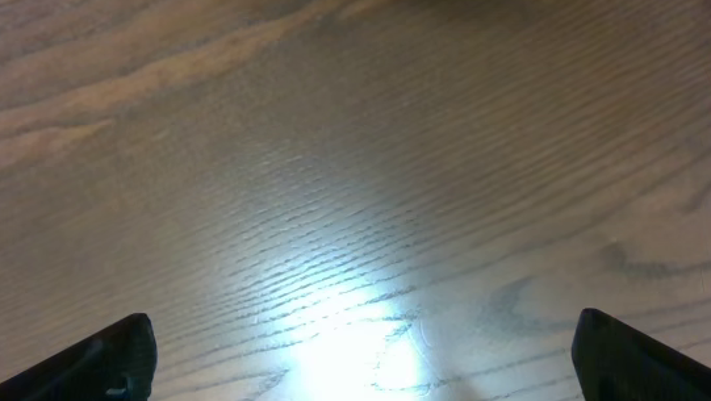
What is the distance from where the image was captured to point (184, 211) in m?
0.252

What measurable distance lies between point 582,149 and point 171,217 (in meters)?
0.243

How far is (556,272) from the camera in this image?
0.258 metres

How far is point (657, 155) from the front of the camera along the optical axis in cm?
24.2

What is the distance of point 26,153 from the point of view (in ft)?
0.804

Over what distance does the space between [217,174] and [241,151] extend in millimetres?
19

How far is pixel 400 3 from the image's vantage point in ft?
0.738

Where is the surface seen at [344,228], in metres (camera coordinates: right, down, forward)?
(-0.006, 0.016, 0.253)

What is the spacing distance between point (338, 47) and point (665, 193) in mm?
208

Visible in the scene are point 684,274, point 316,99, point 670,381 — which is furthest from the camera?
point 684,274

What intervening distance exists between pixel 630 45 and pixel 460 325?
188mm

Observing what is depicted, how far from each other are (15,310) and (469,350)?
0.286m

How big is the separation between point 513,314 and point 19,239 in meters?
0.305

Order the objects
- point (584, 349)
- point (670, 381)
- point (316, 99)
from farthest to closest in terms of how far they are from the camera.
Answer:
point (316, 99)
point (584, 349)
point (670, 381)

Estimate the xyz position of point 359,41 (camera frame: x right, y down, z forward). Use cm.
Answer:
(0.2, -8.6, 23.0)

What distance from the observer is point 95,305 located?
26.6 centimetres

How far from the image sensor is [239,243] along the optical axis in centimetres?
25.6

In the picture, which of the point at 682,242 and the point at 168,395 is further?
the point at 168,395

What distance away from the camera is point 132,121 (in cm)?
24.0

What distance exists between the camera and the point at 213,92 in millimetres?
237

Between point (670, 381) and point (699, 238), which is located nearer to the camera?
point (670, 381)

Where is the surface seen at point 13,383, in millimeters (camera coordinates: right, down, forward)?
(-53, 28, 67)

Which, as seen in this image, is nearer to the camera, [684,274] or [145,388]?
[145,388]
